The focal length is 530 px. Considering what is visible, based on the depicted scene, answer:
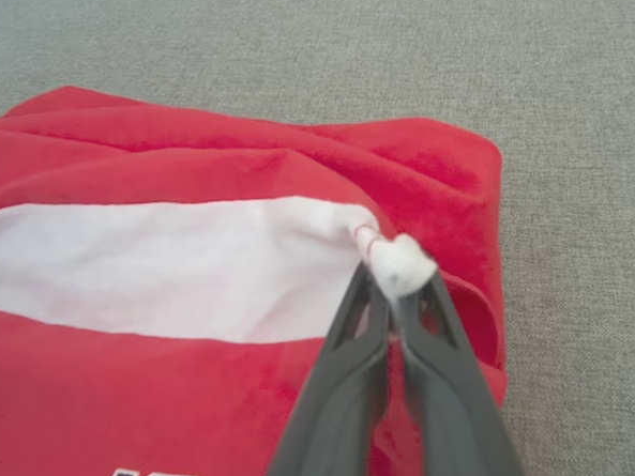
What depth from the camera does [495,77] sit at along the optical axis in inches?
8.59

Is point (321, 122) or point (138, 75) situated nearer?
point (321, 122)

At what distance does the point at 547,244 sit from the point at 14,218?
0.566ft

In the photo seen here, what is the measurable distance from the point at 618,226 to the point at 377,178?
0.284ft

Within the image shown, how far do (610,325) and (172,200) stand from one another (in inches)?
5.46

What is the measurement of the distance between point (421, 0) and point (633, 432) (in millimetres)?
232

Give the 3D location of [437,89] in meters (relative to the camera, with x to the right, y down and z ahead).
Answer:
(0.052, -0.065, 0.222)

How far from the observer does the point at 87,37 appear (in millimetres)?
324

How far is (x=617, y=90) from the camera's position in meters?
0.20

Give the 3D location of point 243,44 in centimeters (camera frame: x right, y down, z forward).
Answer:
(-3.6, -9.9, 28.0)

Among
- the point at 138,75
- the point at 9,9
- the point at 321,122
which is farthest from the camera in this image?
the point at 9,9

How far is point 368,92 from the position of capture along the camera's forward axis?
231 mm

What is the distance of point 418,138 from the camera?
15.5 centimetres

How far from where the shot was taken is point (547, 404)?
0.14 metres

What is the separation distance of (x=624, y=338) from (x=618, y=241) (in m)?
0.04

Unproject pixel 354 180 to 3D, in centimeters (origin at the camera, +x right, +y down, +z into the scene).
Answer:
(1.1, -1.7, 14.9)

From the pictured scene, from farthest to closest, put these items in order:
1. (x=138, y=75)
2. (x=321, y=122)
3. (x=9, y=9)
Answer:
(x=9, y=9)
(x=138, y=75)
(x=321, y=122)

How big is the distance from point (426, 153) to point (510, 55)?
10.8cm

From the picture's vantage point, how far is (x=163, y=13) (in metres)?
0.33

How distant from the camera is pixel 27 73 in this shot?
312 mm

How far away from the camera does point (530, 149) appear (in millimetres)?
190
